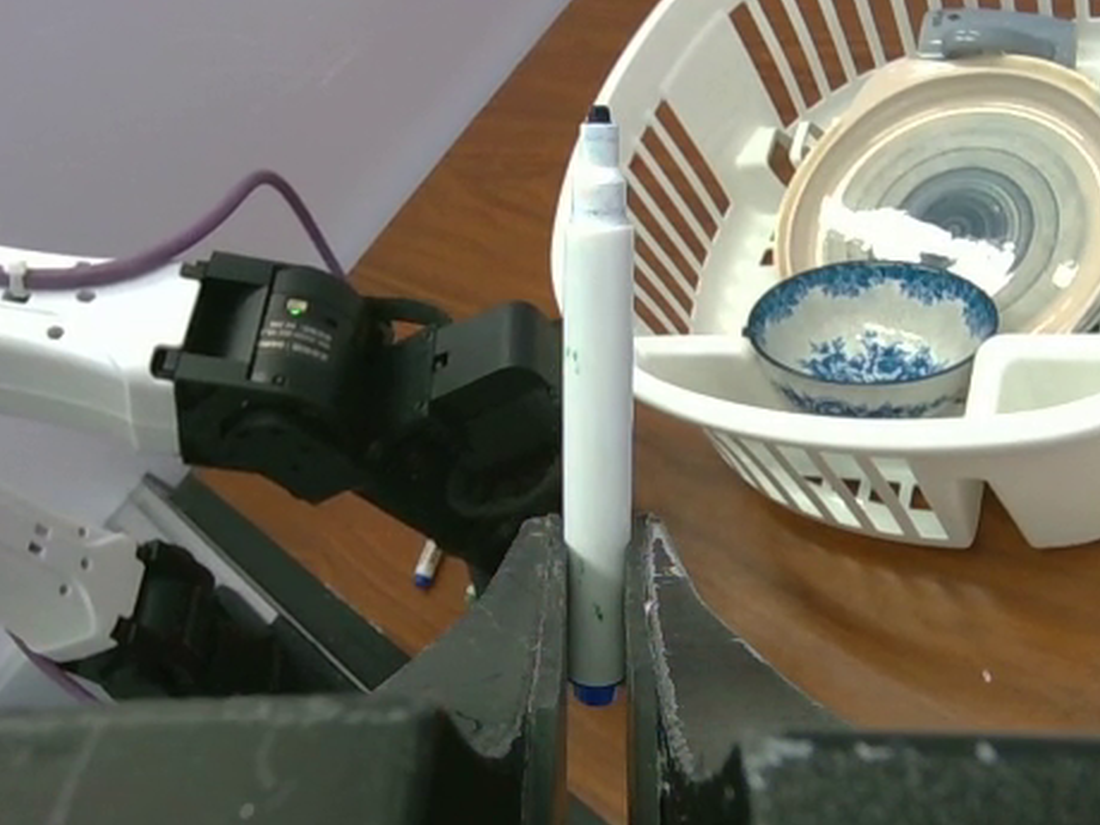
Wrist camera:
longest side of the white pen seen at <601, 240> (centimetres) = 8.0
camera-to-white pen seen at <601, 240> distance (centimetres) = 11.7
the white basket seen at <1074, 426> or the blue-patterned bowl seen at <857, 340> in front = white basket
